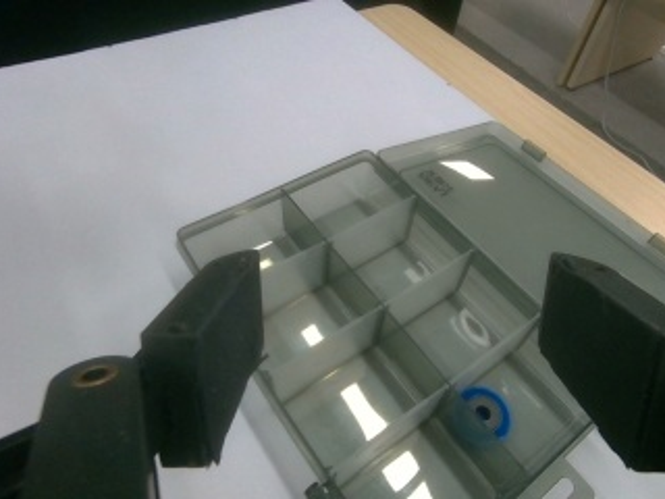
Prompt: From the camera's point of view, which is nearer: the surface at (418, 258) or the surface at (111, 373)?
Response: The surface at (111, 373)

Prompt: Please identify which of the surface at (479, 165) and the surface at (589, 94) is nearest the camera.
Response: The surface at (479, 165)

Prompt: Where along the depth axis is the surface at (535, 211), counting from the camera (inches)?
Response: 12.4 inches

